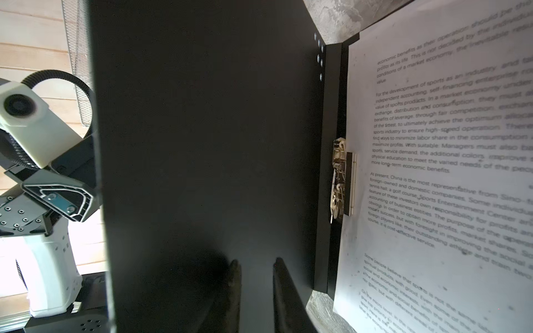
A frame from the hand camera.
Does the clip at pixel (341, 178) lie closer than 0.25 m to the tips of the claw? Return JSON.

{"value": true}

